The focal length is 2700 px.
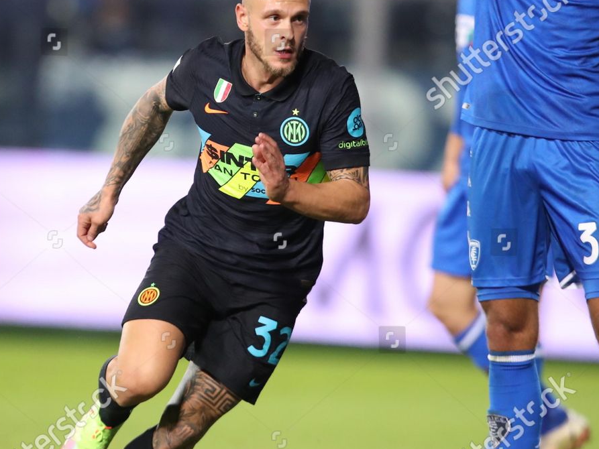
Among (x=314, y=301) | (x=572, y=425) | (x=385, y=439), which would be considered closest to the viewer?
(x=572, y=425)

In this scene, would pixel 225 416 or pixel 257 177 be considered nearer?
pixel 257 177

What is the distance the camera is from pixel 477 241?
1118 centimetres

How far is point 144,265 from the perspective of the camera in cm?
2436

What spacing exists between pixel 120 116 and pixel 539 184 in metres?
15.7

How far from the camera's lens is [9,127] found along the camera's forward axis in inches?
1040

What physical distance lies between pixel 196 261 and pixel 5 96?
1572cm

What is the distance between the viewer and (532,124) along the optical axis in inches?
429

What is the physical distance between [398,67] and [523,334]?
586 inches

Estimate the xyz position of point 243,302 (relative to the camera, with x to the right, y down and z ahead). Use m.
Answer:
(-0.23, 0.32, 11.15)

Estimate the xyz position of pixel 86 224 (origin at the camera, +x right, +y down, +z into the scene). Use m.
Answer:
(-0.89, 0.00, 11.31)

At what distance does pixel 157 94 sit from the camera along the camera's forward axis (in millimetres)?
11687

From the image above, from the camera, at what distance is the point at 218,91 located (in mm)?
11212

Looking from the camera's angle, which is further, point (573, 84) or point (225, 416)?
point (225, 416)

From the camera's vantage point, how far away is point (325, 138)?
35.5ft

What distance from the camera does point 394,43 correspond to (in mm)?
25940

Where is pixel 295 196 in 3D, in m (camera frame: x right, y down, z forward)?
(-0.01, -0.10, 9.98)

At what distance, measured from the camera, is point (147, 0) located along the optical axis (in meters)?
26.7

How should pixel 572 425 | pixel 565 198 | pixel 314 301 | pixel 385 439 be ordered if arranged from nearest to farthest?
pixel 565 198, pixel 572 425, pixel 385 439, pixel 314 301

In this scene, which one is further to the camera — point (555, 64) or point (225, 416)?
point (225, 416)

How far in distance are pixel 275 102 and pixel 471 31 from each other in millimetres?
3682

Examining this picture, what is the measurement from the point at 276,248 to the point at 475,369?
1218cm

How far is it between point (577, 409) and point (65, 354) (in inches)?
206
